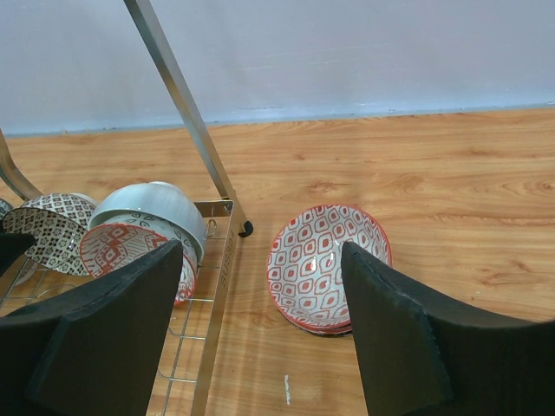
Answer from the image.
<question>Is the red-patterned bowl at (305, 283) less than 3.7 inches away from the gripper tips or not? (yes/no)</question>
<answer>No.</answer>
<question>What's the left-right separation from the fingertips to the rack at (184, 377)?</question>
<answer>Left by 3.5 inches.</answer>
<question>Along the direction of approach, how far does the rack lie ahead of the tips?</question>
<answer>0.3 inches.</answer>
